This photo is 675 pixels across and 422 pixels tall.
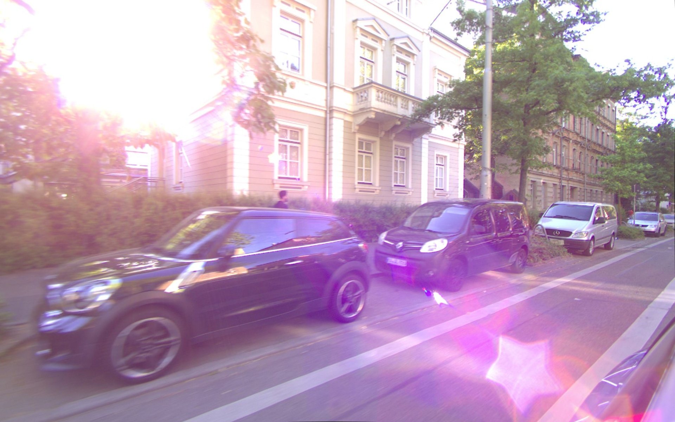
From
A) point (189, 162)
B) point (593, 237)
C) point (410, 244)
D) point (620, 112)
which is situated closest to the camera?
point (410, 244)

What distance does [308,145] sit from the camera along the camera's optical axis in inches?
499

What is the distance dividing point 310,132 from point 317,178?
5.40 ft

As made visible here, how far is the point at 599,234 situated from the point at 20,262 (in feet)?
54.8

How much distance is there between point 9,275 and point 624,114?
61508 mm

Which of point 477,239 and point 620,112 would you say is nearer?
point 477,239

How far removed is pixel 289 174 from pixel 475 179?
21003 millimetres

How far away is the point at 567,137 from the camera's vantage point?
3082 centimetres

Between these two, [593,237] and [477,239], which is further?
[593,237]

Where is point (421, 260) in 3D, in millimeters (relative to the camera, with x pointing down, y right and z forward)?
(961, 1666, 6551)

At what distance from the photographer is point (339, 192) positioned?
13.3 meters

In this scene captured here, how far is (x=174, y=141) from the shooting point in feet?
51.7

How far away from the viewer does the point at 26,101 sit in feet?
34.4

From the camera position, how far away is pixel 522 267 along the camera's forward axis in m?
8.66

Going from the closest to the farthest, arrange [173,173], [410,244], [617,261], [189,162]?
[410,244], [617,261], [189,162], [173,173]

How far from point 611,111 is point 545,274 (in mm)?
43955

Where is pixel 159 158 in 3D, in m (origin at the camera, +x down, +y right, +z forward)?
(-2.40, -8.88, 17.90)

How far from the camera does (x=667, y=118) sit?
101 ft

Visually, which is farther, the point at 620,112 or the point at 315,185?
the point at 620,112

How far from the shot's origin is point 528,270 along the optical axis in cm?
904

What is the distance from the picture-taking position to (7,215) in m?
6.26

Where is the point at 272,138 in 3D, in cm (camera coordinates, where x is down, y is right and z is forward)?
(-220, -204, 1171)

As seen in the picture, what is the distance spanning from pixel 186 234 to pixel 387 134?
12264 mm
